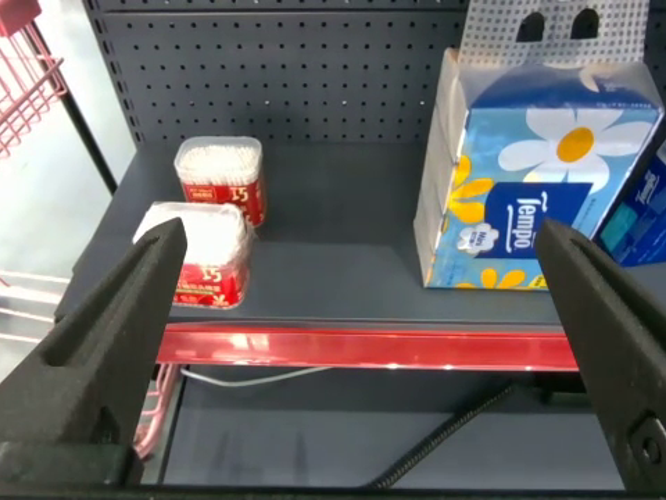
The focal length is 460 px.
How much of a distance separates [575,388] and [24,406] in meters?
0.89

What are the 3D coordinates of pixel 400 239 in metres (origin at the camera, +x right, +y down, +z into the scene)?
(0.071, -0.012, 0.490)

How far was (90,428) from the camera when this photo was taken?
72mm

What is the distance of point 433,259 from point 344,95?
26.7 cm

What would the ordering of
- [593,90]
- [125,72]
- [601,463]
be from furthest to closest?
[601,463] > [125,72] > [593,90]

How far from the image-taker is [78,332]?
84mm

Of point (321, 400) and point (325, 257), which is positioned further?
point (321, 400)

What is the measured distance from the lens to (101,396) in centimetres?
7.6

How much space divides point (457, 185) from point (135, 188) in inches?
15.43

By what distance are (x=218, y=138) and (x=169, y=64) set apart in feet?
0.47

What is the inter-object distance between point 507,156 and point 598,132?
61mm

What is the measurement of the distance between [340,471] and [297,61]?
1.999 feet

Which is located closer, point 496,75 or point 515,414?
point 496,75

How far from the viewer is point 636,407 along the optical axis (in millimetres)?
85

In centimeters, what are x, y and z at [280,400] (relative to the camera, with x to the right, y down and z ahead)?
(-9.2, 26.4, 79.8)

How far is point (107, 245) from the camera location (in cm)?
48.0

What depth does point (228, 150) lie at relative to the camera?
1.550 ft

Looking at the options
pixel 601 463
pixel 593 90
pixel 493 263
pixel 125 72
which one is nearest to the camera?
pixel 593 90

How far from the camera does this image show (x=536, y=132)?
1.039ft

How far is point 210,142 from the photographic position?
0.48 meters

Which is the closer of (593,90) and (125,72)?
(593,90)

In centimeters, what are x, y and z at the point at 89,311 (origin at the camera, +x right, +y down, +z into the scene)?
(-4.8, 1.2, 8.8)

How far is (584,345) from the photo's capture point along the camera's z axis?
104mm
